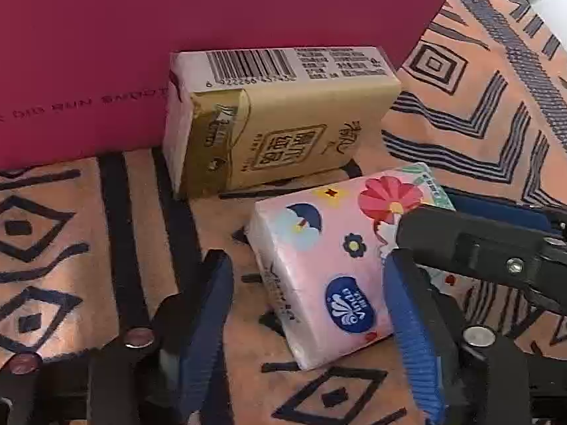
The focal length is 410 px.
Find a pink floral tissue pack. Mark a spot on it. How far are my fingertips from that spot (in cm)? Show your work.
Where the fingertips would meet: at (308, 262), depth: about 13.1 cm
Pink floral tissue pack: at (319, 244), depth: about 12.4 cm
Ahead = object depth - fingertip depth = 12.4 - 13.1 = -0.7 cm
Right of the fingertips: about 0.4 cm
Down from the fingertips: about -0.8 cm
Distance = sqrt(ahead^2 + right^2 + down^2) = sqrt((-0.7)^2 + 0.4^2 + (-0.8)^2) = 1.1 cm
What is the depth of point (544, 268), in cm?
9.7
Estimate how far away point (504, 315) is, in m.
0.161
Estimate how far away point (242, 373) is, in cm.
11.4
